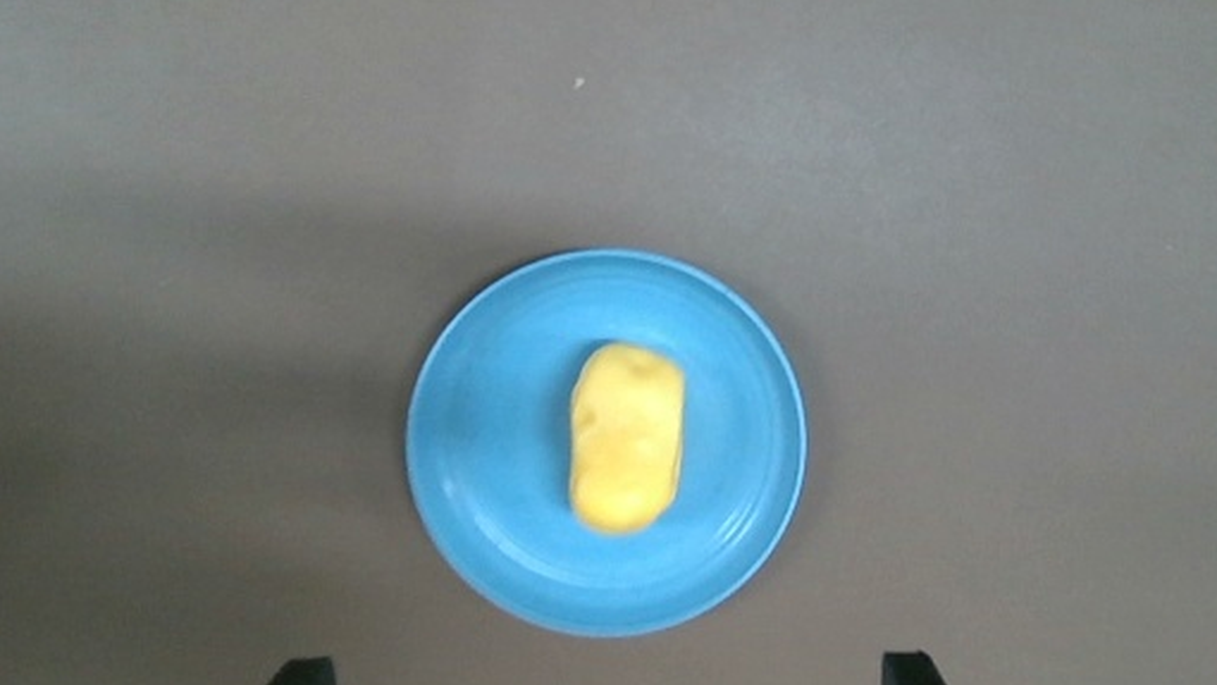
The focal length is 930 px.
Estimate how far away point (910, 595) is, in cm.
49.7
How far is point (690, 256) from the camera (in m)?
0.464
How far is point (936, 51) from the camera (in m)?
0.451
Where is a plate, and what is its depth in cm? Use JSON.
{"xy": [487, 428], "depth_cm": 46.6}
